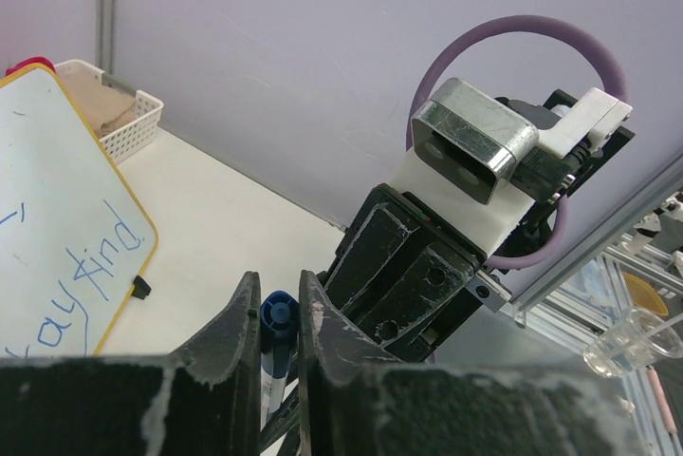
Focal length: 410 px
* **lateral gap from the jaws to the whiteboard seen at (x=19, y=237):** Left: 26.1 centimeters.
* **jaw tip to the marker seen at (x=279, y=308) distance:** 2.9 centimeters.
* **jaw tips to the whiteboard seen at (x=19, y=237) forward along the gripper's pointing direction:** 17.0 centimeters.
